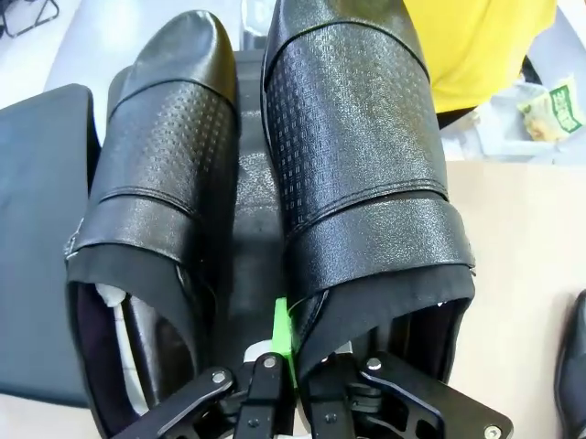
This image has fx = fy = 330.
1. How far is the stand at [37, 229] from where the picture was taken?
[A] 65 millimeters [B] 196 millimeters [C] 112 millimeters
[B] 196 millimeters
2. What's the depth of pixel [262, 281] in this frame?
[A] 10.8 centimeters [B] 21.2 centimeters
[B] 21.2 centimeters
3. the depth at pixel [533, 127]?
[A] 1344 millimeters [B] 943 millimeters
[A] 1344 millimeters
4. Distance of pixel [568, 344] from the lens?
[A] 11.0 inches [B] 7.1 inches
[A] 11.0 inches
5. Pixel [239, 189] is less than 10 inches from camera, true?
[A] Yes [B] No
[A] Yes
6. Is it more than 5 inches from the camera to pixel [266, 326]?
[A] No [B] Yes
[B] Yes
